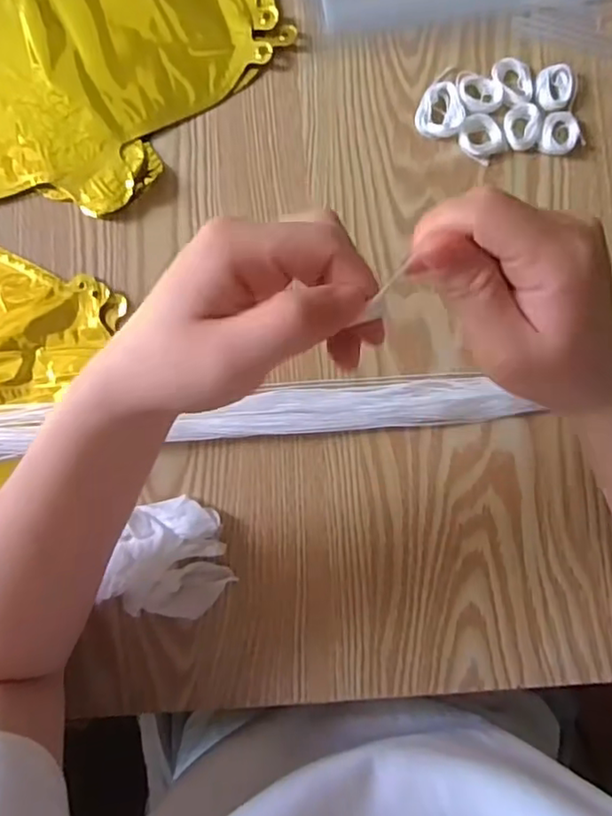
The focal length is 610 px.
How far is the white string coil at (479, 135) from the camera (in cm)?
39.9
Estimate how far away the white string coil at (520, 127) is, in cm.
39.9
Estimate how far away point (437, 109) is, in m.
0.40
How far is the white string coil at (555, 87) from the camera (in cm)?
40.3
